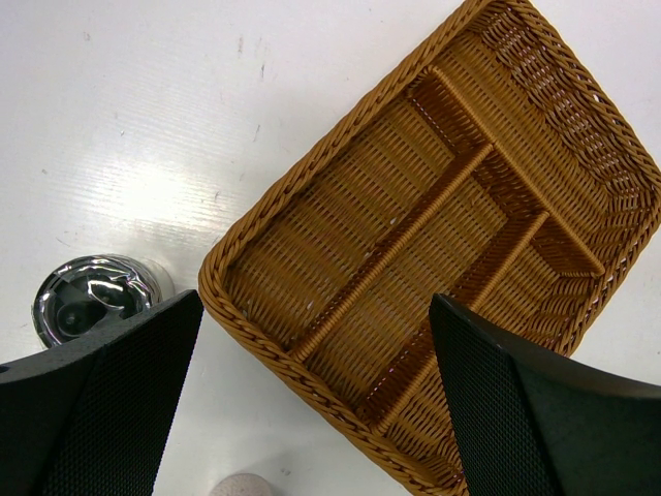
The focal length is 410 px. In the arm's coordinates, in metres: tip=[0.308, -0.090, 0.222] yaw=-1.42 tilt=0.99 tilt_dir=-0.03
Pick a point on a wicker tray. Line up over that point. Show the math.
Wicker tray: at (485, 178)
Where the gripper would land: (259, 290)
Error right in the image ≈ 0.213 m
Error up in the image ≈ 0.110 m
Image right, in the arm's axes = (cos(yaw), sin(yaw)) = (cos(-1.42), sin(-1.42)) = (0.150, -0.989)
Image up, in the arm's axes = (-sin(yaw), cos(yaw)) = (0.989, 0.150)
Move = error right * image right + error up * image up = 0.213 * (0.150, -0.989) + 0.110 * (0.989, 0.150) = (0.141, -0.194) m
New position = tip + move = (0.308, -0.090) + (0.141, -0.194) = (0.449, -0.284) m
Distance to move = sqrt(0.141^2 + (-0.194)^2) = 0.240 m
Lined up already (within 0.02 m)? 0.240 >= 0.02, so no
